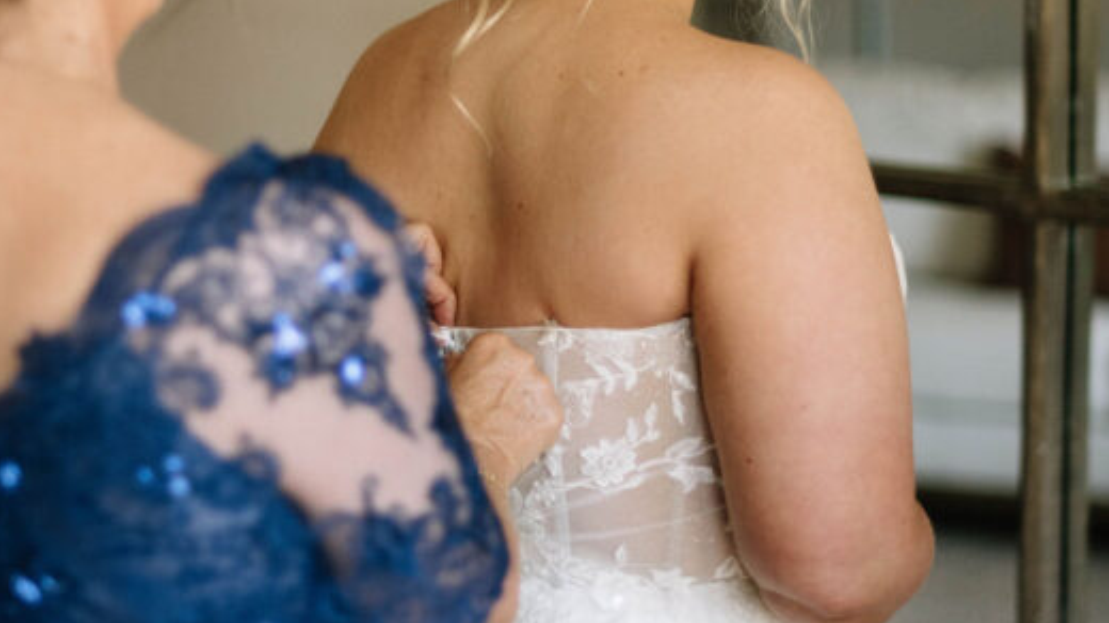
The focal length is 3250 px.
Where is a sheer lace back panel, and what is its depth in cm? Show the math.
Location: (621, 457)
Opposite edges: (585, 329), (660, 579)
Span in pixels = √((660 − 585)² + (579 − 329)²) = 261 px
Actual span ≈ 15.8 cm
Depth = focal length × actual span / span in pixels = 3250 × 15.8 / 261 = 196.7 cm
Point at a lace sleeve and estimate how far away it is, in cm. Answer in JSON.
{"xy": [333, 414], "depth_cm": 155.4}
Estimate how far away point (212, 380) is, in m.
1.521
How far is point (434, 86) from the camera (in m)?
1.996
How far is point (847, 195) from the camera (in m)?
1.851
